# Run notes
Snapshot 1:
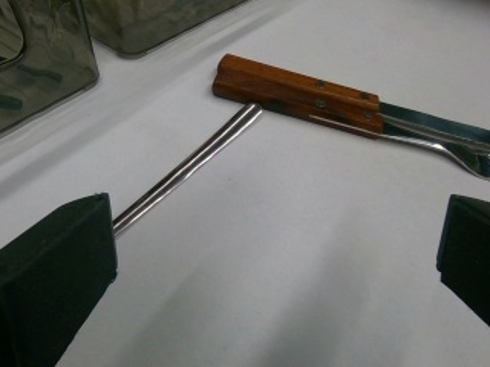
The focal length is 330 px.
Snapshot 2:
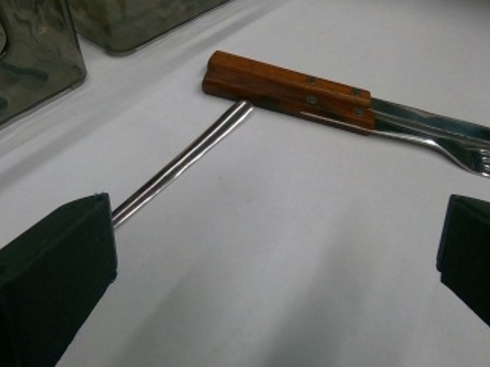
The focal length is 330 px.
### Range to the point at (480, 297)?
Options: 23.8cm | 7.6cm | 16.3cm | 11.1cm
7.6cm

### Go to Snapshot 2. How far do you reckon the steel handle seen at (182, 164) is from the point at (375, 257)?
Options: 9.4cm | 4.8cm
9.4cm

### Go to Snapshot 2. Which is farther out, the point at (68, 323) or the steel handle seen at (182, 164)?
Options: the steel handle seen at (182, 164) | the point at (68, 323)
the steel handle seen at (182, 164)

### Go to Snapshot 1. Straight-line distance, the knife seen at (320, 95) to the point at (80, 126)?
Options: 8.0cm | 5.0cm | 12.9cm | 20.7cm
12.9cm

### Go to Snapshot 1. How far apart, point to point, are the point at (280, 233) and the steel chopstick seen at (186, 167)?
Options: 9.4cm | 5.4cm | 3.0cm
5.4cm

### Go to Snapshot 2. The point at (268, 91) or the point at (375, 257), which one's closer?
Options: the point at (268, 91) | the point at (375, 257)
the point at (375, 257)

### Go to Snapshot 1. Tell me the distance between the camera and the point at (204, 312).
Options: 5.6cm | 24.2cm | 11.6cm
11.6cm

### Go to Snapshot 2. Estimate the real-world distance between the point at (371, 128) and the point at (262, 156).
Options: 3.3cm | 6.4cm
6.4cm

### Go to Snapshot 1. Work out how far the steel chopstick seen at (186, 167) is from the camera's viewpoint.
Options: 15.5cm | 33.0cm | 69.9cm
15.5cm

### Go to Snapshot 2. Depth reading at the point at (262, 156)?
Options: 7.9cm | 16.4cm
16.4cm

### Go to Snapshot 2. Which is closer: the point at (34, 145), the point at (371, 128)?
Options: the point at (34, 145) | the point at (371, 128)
the point at (34, 145)

